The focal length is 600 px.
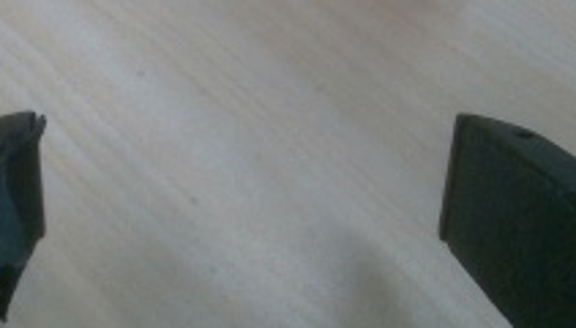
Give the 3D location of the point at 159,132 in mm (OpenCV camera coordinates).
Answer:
(-30, -7, 134)

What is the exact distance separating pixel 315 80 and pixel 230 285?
0.054 meters

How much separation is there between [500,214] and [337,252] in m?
0.045

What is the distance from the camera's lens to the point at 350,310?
0.124 meters

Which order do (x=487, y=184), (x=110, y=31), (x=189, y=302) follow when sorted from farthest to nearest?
1. (x=110, y=31)
2. (x=189, y=302)
3. (x=487, y=184)

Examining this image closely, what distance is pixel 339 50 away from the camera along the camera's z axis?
0.495 ft

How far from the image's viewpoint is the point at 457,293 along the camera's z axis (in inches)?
5.09

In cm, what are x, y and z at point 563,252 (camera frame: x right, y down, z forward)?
(3.2, 1.0, 7.9)

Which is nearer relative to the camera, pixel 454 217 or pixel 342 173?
pixel 454 217

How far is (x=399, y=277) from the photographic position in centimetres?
12.9

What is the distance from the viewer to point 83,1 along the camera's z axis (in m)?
0.146

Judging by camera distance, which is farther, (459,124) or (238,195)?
(238,195)

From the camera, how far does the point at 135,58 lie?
5.56 inches

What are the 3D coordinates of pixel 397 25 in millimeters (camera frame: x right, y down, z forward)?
(28, -36, 157)

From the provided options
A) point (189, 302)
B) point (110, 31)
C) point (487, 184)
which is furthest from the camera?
point (110, 31)

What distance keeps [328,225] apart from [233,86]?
1.56 inches

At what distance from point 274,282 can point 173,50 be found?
6.1 centimetres

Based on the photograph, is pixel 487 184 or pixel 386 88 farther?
pixel 386 88

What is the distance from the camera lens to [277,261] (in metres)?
0.126

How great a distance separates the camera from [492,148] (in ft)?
0.301

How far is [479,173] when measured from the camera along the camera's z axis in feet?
0.314

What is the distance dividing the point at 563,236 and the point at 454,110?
7.3 centimetres

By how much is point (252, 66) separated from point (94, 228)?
54 millimetres
